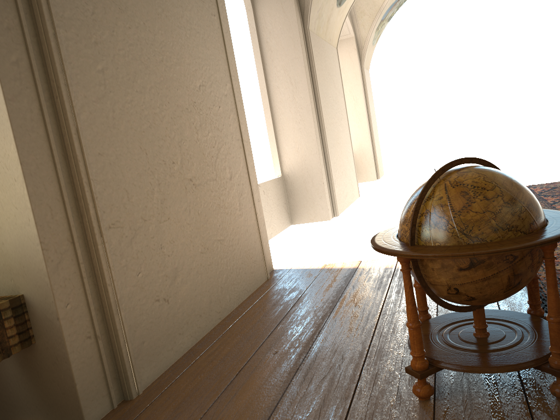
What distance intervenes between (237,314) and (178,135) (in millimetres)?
2043

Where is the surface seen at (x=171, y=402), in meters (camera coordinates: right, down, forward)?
(-0.81, 1.36, 3.61)

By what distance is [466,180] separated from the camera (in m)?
2.91

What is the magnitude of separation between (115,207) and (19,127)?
0.93 m

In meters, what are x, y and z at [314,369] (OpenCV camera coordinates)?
(0.27, 1.15, 3.74)

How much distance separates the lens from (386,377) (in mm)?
3434

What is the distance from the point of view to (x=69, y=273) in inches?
135

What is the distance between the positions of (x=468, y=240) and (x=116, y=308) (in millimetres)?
2576

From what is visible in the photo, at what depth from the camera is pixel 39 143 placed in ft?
10.9

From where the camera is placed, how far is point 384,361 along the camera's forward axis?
3671mm

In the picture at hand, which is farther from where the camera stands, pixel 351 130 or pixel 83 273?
pixel 351 130

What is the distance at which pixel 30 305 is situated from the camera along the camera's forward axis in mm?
3358

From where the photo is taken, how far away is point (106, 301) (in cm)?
367

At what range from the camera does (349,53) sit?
17.5m

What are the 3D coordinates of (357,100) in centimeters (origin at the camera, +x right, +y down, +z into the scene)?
(283, -437, 1774)

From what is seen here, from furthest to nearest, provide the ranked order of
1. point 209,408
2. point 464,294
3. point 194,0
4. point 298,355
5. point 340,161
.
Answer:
1. point 340,161
2. point 194,0
3. point 298,355
4. point 209,408
5. point 464,294

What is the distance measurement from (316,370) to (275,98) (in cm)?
789

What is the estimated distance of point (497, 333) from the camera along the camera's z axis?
3257 mm

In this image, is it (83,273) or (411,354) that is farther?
(83,273)

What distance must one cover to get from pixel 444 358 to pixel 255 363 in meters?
1.62

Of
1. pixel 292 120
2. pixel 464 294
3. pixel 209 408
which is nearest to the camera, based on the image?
pixel 464 294

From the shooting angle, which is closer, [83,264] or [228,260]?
[83,264]

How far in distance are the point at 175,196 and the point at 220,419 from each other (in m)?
2.21
